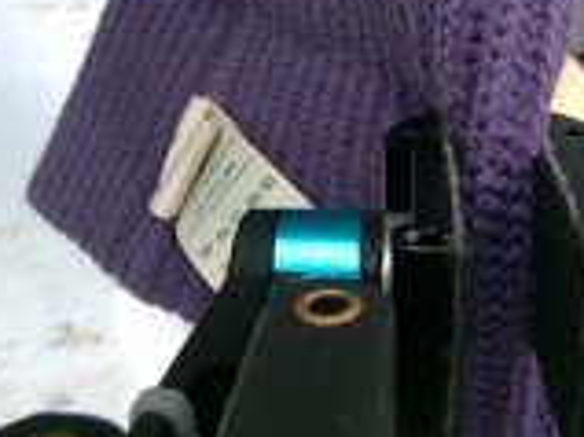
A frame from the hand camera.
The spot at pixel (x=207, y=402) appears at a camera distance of 7 cm.
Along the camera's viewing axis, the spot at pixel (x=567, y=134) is 11 cm out.
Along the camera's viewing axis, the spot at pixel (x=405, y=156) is 10 cm out.
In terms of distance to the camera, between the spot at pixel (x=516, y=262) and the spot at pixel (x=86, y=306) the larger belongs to the spot at pixel (x=86, y=306).
